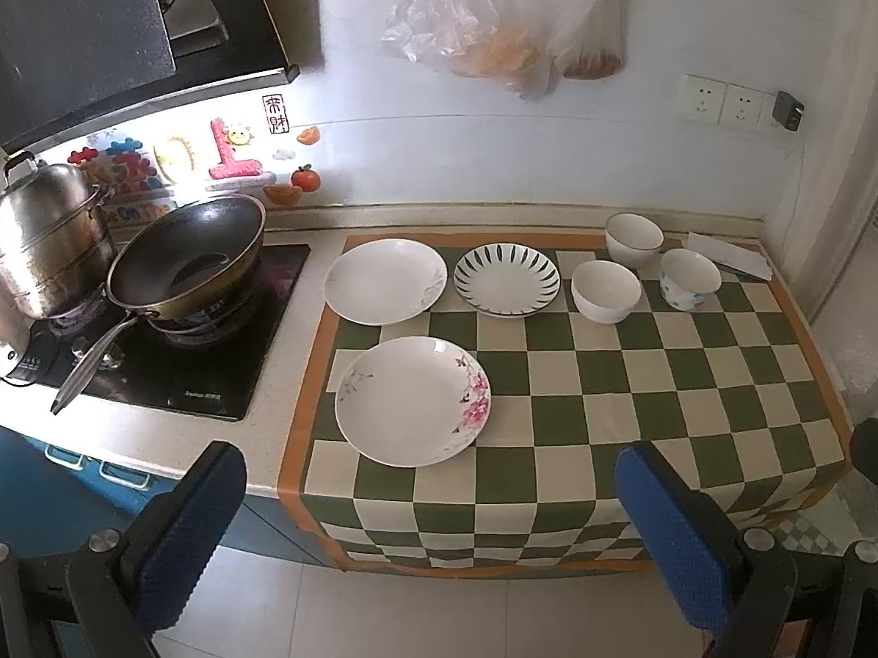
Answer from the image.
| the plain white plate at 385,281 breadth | 215 mm |
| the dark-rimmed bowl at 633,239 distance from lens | 778 mm |
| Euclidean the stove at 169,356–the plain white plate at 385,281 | 413 mm |
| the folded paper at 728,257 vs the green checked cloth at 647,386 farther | the folded paper |
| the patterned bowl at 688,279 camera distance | 705 mm |
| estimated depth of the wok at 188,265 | 767 mm |
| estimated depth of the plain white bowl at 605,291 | 712 mm |
